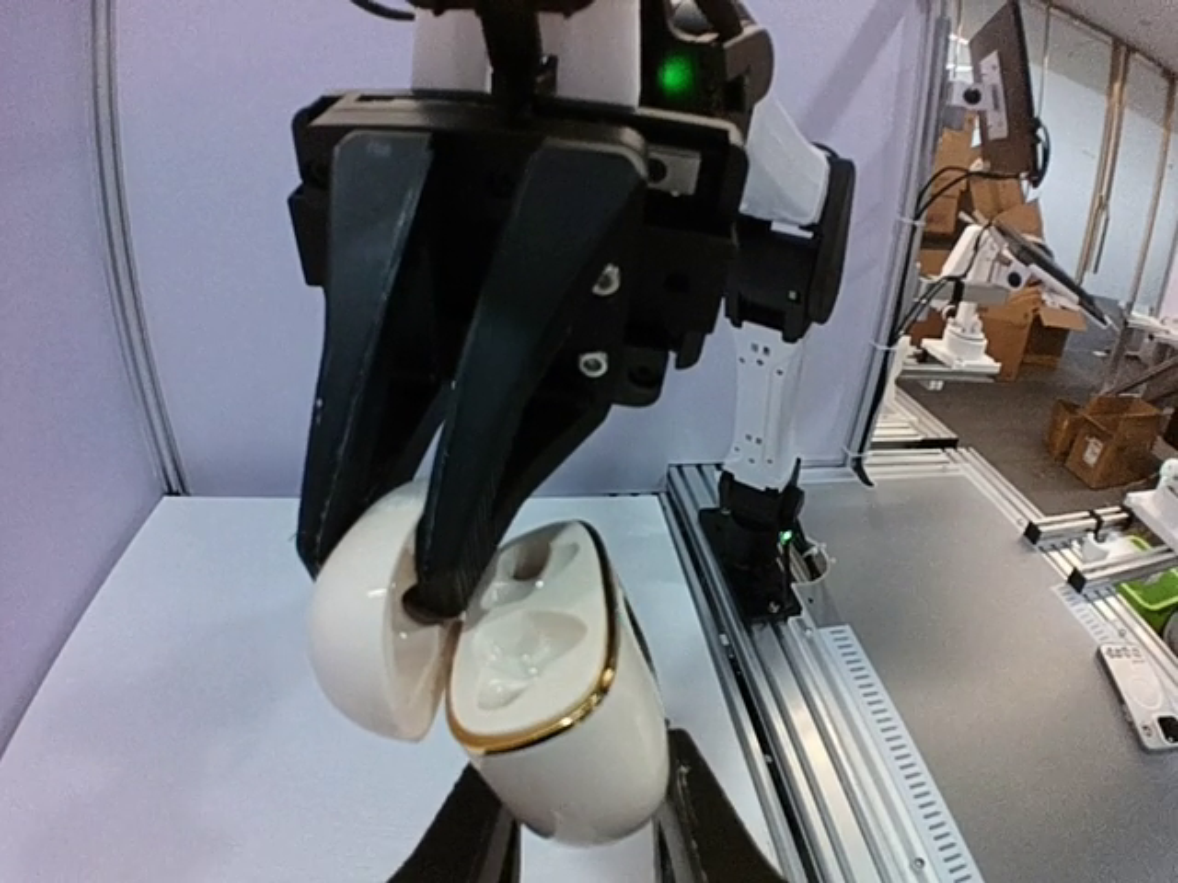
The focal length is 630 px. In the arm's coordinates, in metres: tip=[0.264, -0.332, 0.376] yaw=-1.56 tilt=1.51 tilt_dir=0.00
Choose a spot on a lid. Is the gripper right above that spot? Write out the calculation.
Lid: pixel (378, 663)
Where the gripper would land: (585, 756)
Offset right in the picture ≈ -0.025 m
Offset up in the picture ≈ -0.013 m, ignoring height (the point only appears above the landing spot because of the viewpoint)
Picture right, in the arm's axes = (cos(yaw), sin(yaw)) = (cos(-1.56), sin(-1.56)) = (0.011, -1.000)
Picture up, in the arm's axes = (-sin(yaw), cos(yaw)) = (1.000, 0.011)
Move = offset right · picture right + offset up · picture up = -0.025 · (0.011, -1.000) + (-0.013) · (1.000, 0.011) = (-0.013, 0.025) m
Goal = tip + move = (0.264, -0.332) + (-0.013, 0.025) = (0.251, -0.307) m
Length of the move = √((-0.013)² + 0.025²) = 0.028 m
Lined up (within 0.02 m)? 0.028 ≥ 0.02, so no
